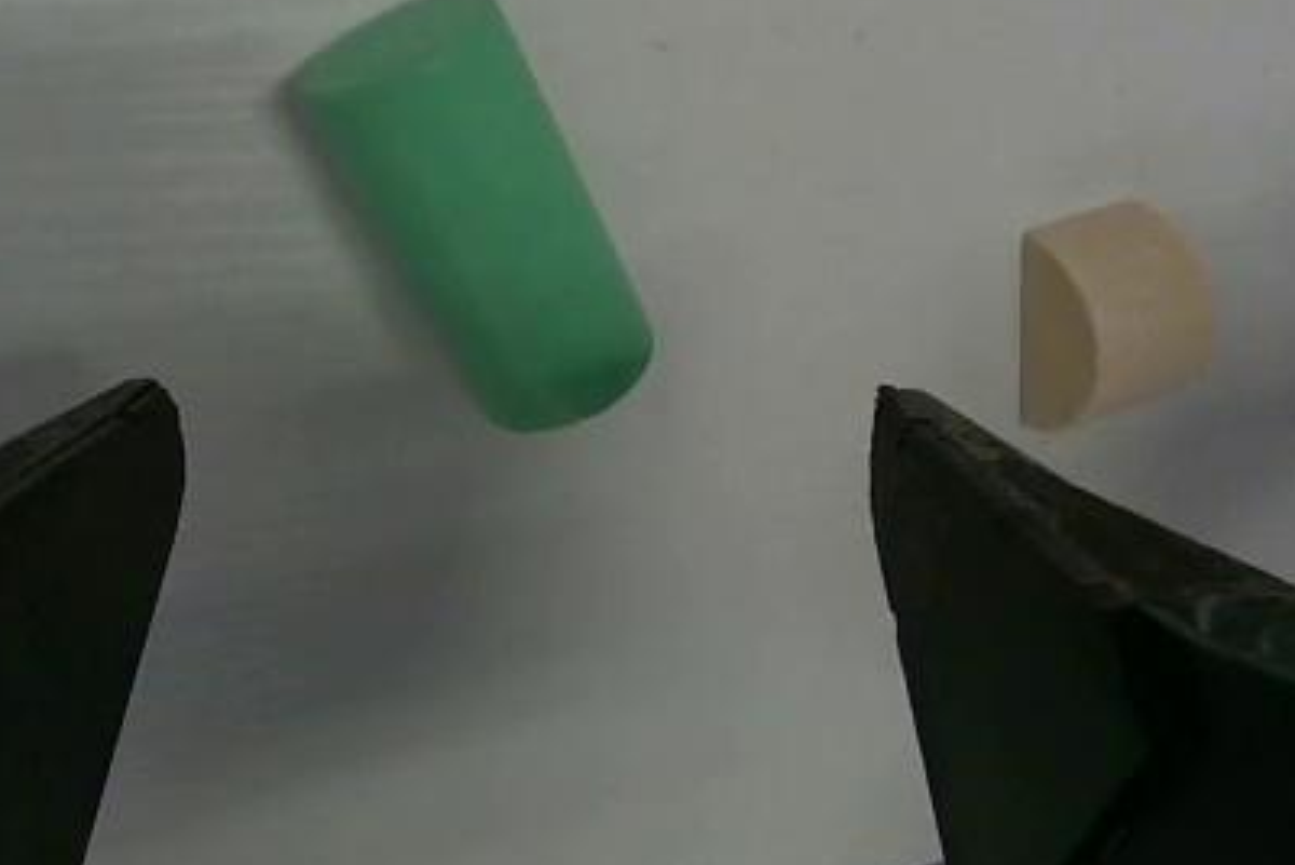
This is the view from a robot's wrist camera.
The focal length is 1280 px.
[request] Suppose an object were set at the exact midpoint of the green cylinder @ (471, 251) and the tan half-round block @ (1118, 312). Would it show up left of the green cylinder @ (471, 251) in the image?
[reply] no
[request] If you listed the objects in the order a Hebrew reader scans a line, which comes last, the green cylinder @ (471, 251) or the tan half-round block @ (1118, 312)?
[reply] the green cylinder
